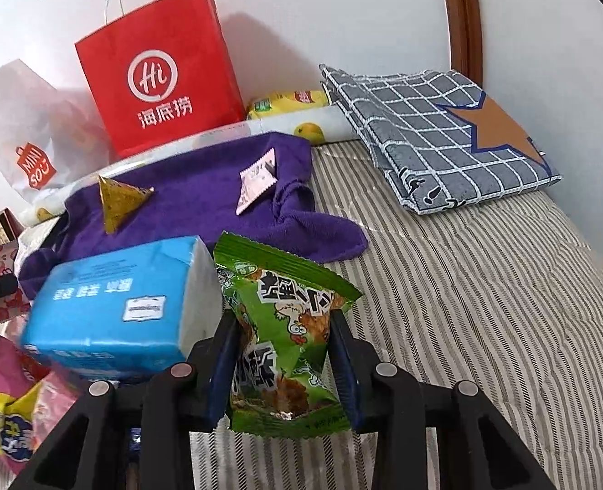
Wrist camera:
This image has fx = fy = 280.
With the green packet at pixel (283, 330) set to zero depth, the checked cloth at pixel (447, 130) sits at 21.7 centimetres.
Judging by eye, the blue tissue pack at pixel (119, 307) is 13.4 centimetres from the camera.
Of the striped bed at pixel (470, 294) and the spot at (516, 234), the one farther from the camera is the spot at (516, 234).
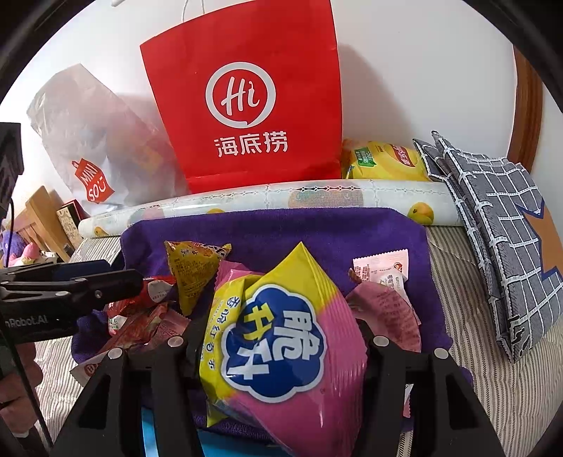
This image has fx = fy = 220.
With the yellow-and-pink chip bag at pixel (282, 338) set to zero depth, the purple towel at pixel (274, 229) sits at 16.7 centimetres.
Judging by eye, the spot at (249, 282) is 9.2 centimetres from the camera.
Of the spot at (337, 280) and the spot at (140, 203), the one farther from the camera is the spot at (140, 203).
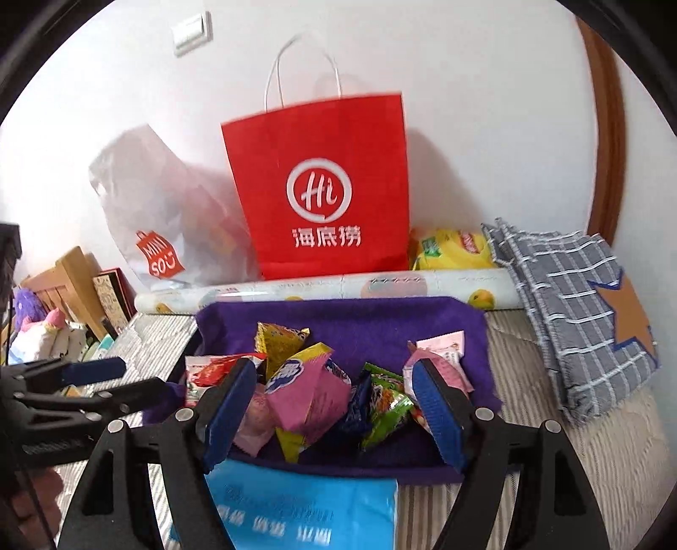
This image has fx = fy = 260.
With the spot at (240, 363) set to zero depth, the spot at (277, 94) sits at 22.2 centimetres.
Judging by eye, the spot at (524, 120) is 28.3 centimetres from the camera.
Of the red paper bag at pixel (315, 199) and the spot at (290, 118), the one farther from the camera is the red paper bag at pixel (315, 199).
